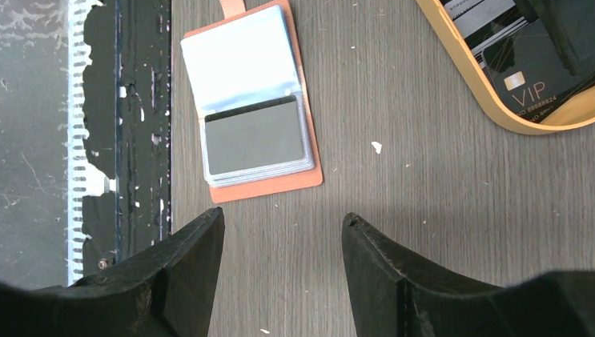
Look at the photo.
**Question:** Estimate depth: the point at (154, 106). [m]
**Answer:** Estimated at 0.335 m.

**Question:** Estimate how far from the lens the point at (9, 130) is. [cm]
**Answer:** Depth: 38.3 cm.

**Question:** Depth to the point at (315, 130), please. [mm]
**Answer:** About 289 mm from the camera.

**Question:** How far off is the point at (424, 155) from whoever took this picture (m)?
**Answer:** That's 0.266 m.

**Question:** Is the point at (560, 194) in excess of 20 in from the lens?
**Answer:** no

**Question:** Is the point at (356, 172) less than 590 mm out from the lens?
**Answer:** yes

